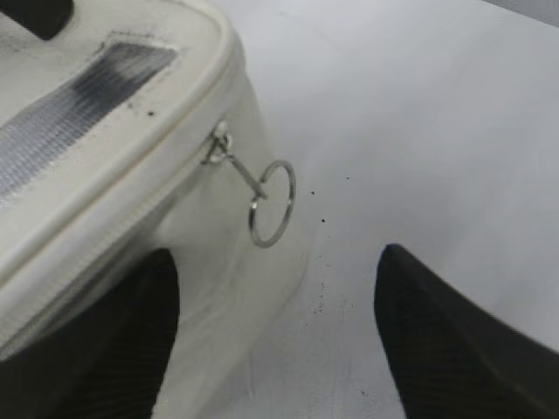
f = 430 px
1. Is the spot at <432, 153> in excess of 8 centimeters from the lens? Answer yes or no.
yes
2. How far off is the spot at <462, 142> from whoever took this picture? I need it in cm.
19.4 centimeters
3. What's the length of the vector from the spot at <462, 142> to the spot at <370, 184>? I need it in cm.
4.5 centimeters
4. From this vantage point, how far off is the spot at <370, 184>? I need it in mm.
193 millimeters
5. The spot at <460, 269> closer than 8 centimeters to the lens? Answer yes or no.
no
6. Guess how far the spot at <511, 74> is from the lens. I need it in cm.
20.6 centimeters
